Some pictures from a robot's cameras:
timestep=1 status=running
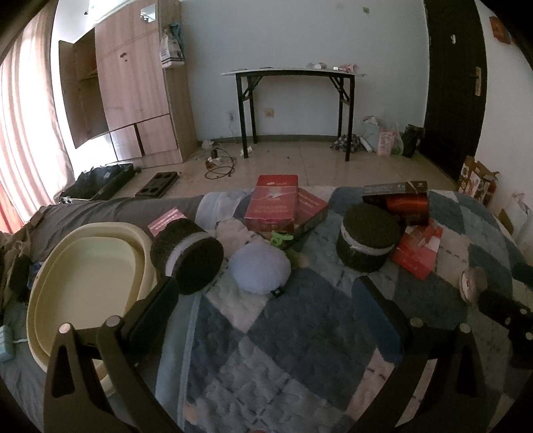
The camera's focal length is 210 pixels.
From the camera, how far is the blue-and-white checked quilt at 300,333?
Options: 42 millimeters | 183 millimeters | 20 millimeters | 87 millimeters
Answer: 183 millimeters
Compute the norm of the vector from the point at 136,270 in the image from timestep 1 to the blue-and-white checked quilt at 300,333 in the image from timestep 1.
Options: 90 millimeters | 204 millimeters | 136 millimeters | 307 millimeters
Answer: 204 millimeters
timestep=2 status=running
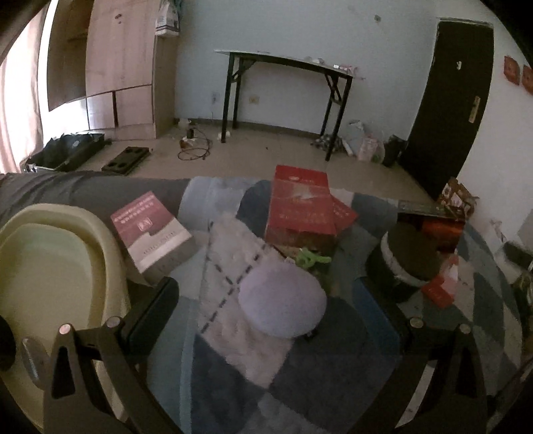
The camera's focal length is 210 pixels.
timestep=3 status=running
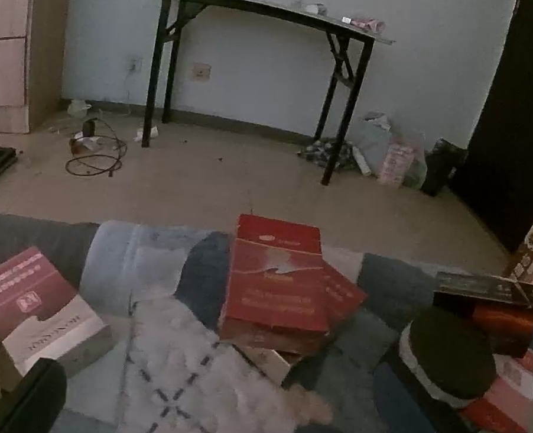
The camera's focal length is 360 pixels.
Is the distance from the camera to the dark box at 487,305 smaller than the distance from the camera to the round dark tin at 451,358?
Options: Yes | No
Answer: No
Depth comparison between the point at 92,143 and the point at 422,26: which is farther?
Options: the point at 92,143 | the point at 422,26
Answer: the point at 422,26
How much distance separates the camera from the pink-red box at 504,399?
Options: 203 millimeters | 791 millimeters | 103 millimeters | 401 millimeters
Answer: 203 millimeters
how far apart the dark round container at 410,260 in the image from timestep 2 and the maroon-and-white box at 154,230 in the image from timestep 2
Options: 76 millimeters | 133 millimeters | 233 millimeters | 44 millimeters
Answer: 233 millimeters
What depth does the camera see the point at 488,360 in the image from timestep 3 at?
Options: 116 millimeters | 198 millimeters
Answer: 198 millimeters
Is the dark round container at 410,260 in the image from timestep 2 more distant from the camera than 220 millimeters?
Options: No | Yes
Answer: No
